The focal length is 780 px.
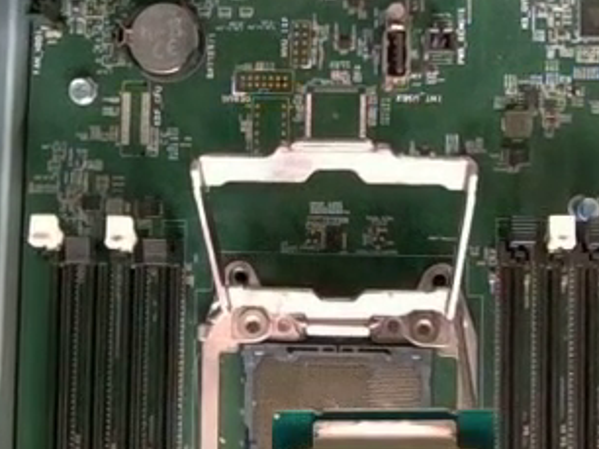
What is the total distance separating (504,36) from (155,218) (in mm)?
111

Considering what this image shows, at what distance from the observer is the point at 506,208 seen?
8.44 inches

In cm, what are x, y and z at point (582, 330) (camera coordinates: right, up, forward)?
(7.7, -2.9, 20.8)

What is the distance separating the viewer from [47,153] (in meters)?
0.224

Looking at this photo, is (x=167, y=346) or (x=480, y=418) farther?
(x=167, y=346)

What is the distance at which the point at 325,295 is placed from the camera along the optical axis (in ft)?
0.714

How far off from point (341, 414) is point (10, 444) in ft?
0.374

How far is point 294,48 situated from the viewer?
0.719 feet

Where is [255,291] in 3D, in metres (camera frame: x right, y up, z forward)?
(-0.011, -0.017, 0.208)

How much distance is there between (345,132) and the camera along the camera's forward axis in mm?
218

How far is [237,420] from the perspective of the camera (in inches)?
8.62

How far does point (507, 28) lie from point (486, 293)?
75 millimetres

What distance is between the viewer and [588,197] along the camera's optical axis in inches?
8.33

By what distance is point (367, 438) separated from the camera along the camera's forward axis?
0.153 m

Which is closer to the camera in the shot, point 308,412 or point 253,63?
point 308,412

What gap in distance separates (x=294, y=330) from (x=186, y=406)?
3.7 cm

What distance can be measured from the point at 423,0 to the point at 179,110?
0.076 meters

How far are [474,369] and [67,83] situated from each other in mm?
141

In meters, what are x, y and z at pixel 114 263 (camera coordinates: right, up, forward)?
(-0.051, -0.011, 0.217)

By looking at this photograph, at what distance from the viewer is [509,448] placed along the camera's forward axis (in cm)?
21.1

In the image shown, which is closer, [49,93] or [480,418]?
[480,418]
